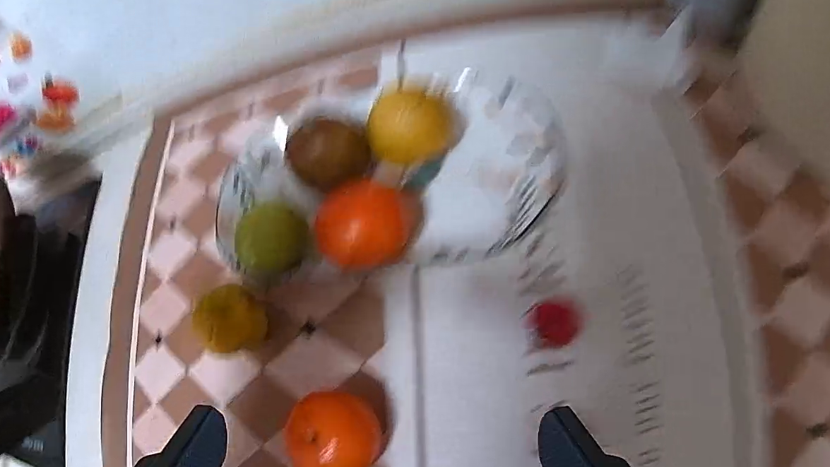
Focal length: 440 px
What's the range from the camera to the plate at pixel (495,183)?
0.302 metres
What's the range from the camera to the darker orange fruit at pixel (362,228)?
0.271 metres
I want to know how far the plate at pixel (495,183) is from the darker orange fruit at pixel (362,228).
0.107 metres
